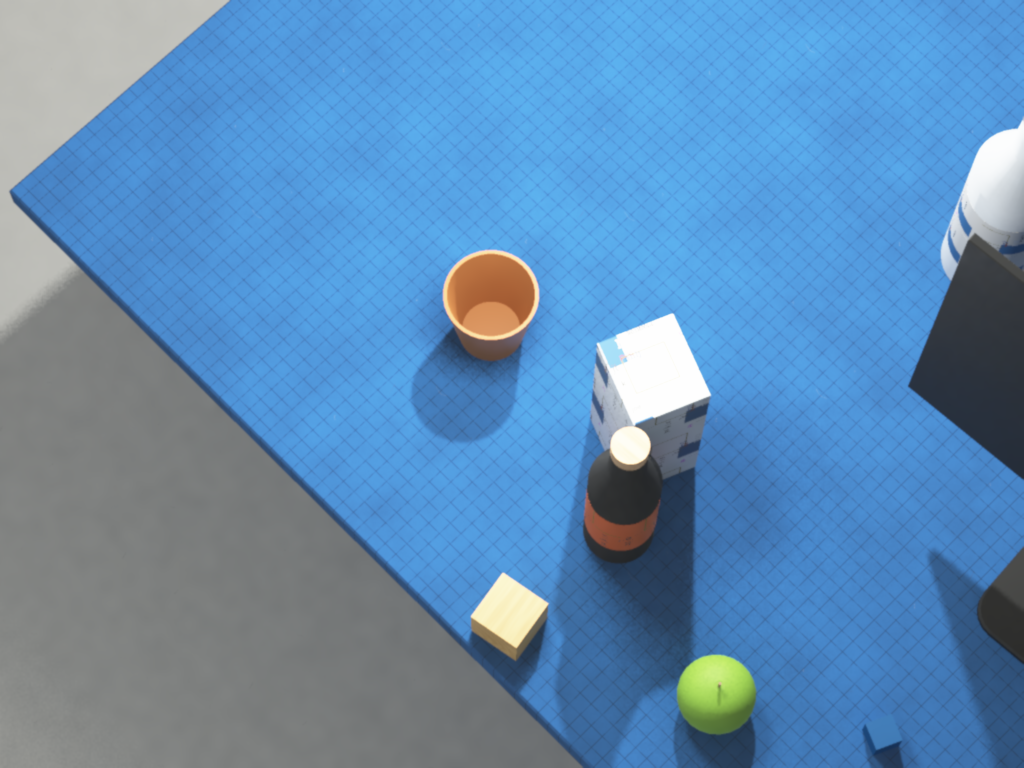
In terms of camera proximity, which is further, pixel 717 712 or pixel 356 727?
pixel 356 727

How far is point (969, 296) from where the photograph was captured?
7.023 feet

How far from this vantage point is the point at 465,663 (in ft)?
10.259

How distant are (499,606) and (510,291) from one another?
0.282 m

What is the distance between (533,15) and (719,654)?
1.991ft

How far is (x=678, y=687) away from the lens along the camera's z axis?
2.379 metres

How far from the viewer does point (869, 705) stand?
241.2cm

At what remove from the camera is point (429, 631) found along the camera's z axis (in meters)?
3.138

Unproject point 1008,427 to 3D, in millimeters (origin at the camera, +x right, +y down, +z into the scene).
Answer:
(388, 34, 2280)

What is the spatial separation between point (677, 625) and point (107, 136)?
66.5cm

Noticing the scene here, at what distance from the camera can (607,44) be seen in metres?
2.607

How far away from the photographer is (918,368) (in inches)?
91.39

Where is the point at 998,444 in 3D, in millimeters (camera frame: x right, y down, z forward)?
(387, 48, 2322)

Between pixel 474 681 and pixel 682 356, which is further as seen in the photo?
pixel 474 681

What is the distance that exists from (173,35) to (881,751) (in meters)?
1.388

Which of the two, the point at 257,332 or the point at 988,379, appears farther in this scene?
the point at 257,332

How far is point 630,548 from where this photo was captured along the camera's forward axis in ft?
7.907
